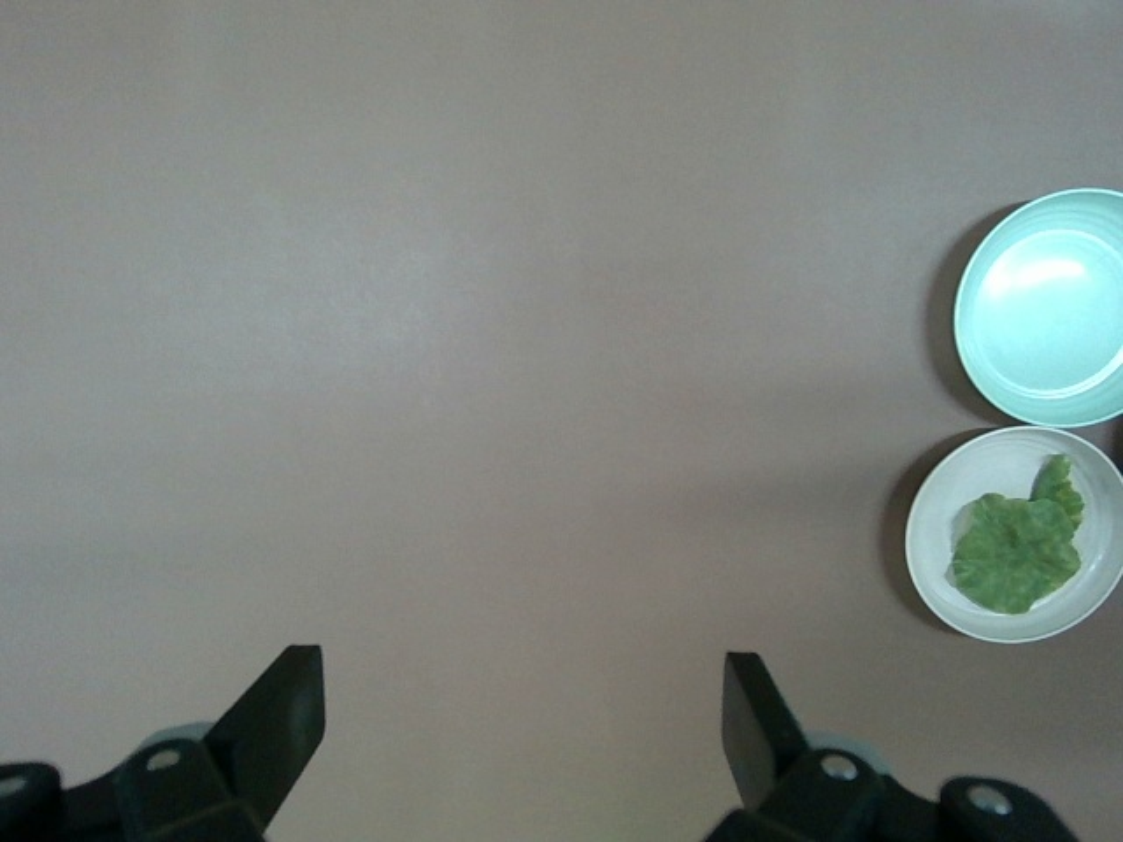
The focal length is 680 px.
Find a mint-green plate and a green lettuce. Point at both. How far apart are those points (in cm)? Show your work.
Mint-green plate: at (1039, 302), depth ≈ 58.1 cm
Green lettuce: at (1015, 553), depth ≈ 60.3 cm
Offset across the image ≈ 22.1 cm
Depth offset = 60.3 − 58.1 = 2.2 cm
Total distance = √(offset across the image² + depth offset²) = √(22.1² + 2.2²) = 22.2 cm
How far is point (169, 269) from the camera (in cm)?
60.0
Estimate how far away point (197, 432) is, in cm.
62.0
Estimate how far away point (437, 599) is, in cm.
63.7
